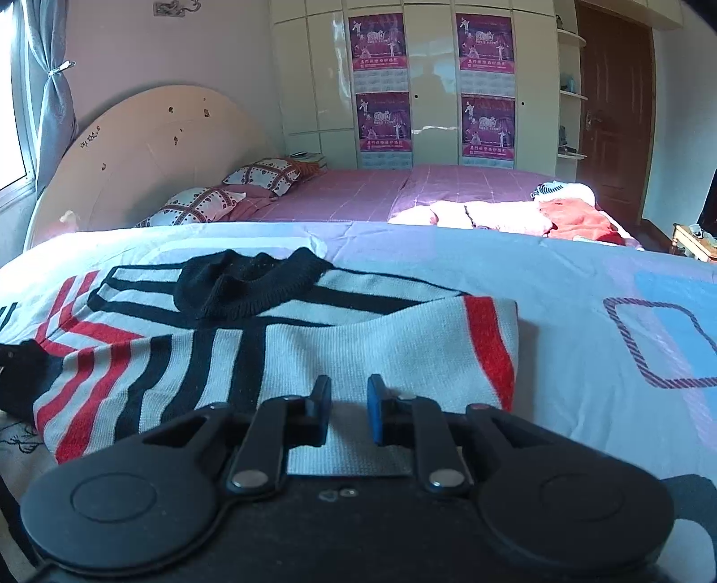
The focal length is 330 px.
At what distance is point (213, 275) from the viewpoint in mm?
298

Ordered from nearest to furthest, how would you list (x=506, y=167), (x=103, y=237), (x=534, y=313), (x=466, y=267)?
(x=534, y=313), (x=466, y=267), (x=103, y=237), (x=506, y=167)

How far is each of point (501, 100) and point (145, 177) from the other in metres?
2.232

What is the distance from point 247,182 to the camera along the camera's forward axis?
1.639 meters

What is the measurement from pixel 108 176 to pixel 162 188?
318 millimetres

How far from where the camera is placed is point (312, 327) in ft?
0.753

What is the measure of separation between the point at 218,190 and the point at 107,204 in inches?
19.12

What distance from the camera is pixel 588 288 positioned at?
0.239 m

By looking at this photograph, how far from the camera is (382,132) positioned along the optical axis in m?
2.200

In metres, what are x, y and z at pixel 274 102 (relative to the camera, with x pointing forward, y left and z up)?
(2.132, 0.575, 1.530)

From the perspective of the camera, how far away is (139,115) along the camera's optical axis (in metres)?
1.059

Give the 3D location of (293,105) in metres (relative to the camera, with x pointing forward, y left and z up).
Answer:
(2.205, 0.438, 1.538)

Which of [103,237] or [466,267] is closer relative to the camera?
[466,267]

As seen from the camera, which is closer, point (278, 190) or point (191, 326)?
point (191, 326)

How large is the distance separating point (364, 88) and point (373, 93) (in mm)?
68

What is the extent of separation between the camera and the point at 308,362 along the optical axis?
0.610 feet

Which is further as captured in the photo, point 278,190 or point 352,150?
point 352,150

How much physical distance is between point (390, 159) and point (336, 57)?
2.946 ft

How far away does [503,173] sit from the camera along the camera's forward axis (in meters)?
1.549

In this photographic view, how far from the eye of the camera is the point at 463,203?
1129 mm

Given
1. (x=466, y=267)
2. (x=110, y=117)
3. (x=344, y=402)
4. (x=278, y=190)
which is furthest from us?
(x=278, y=190)

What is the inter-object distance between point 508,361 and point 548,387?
0.101 feet

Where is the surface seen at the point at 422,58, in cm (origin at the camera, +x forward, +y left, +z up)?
(180.1, -49.3, 170.9)
